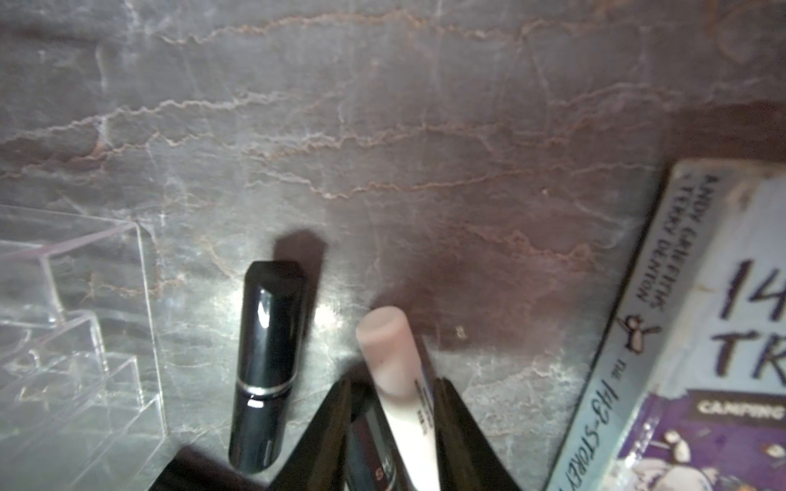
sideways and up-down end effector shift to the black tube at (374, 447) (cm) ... 0.6 left and 2.5 down
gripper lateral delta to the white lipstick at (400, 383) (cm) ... 0.4 right
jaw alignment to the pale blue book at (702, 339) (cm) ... 9.3 right and 2.7 up
